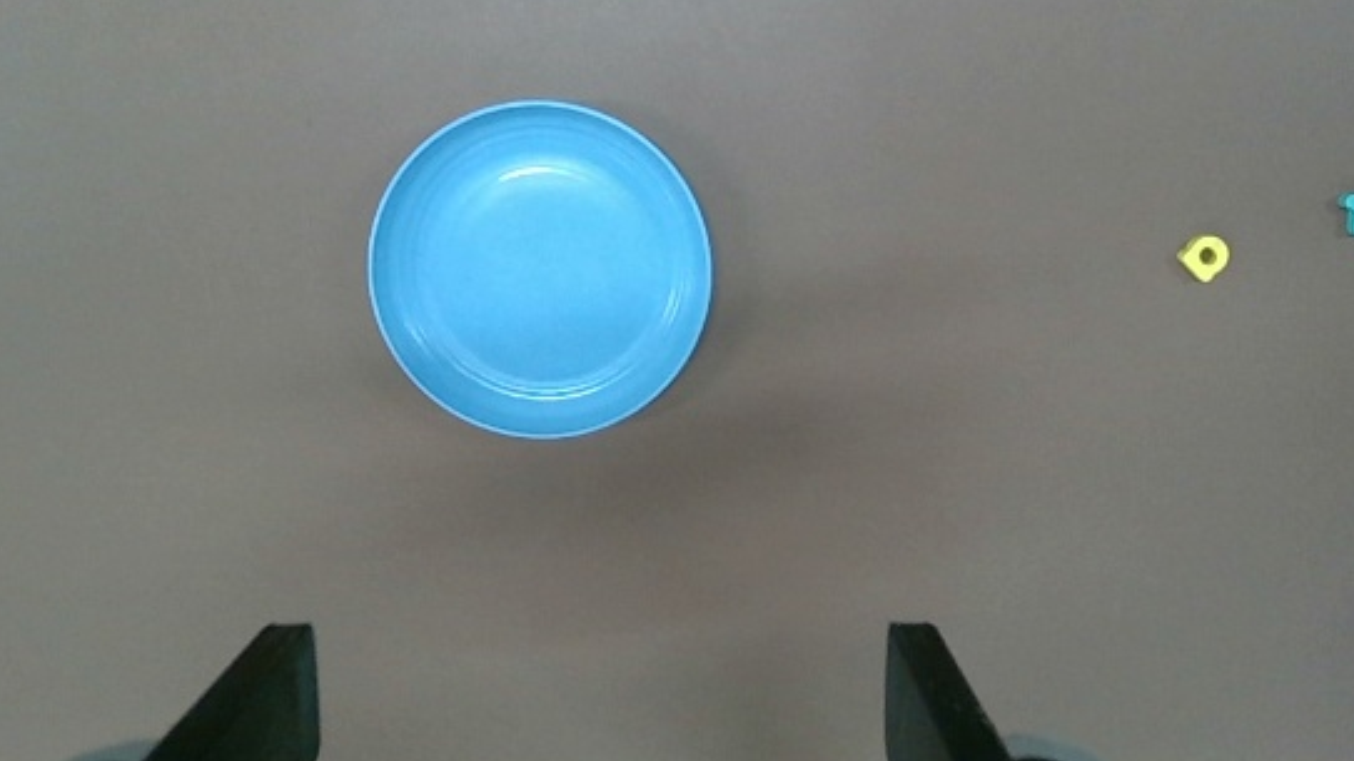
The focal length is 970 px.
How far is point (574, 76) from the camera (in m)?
0.56
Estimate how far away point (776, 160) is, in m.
0.57
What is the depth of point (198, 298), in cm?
58.1
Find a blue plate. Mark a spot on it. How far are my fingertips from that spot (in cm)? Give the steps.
Where the fingertips would meet: at (605, 643), depth ~ 16.4 cm
Blue plate: at (539, 235), depth ~ 57.4 cm
Forward = object depth - fingertip depth = 57.4 - 16.4 = 41.0 cm
Right of the fingertips ~ -6.4 cm
Down from the fingertips ~ -8.7 cm
Straight-line distance = sqrt(forward**2 + right**2 + down**2) = sqrt(41.0**2 + (-6.4)**2 + (-8.7)**2) = 42.4 cm
